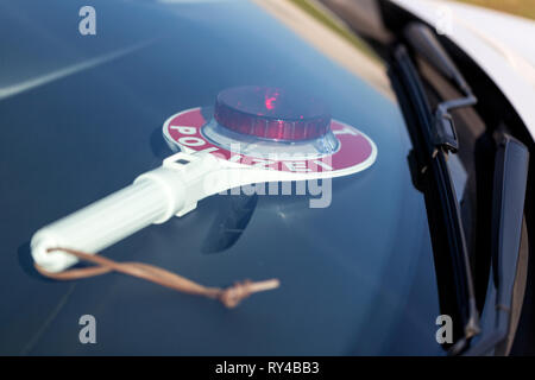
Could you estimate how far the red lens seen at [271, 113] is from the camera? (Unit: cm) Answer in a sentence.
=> Relative to the camera, the red lens seen at [271, 113] sits at a depth of 60.7 cm.
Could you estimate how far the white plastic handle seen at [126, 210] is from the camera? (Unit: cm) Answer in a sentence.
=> Relative to the camera, the white plastic handle seen at [126, 210] sits at a depth of 50.0 cm.
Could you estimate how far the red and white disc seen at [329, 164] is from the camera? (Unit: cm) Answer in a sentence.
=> Relative to the camera, the red and white disc seen at [329, 164] sits at a depth of 61.5 cm.
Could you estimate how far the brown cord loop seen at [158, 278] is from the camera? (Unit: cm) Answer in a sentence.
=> Relative to the camera, the brown cord loop seen at [158, 278] sits at a depth of 49.5 cm.
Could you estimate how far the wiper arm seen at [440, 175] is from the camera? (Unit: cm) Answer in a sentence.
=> Relative to the camera, the wiper arm seen at [440, 175] sits at a depth of 63.0 cm.
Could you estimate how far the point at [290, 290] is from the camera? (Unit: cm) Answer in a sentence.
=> Relative to the camera, the point at [290, 290] sits at a depth of 52.4 cm.
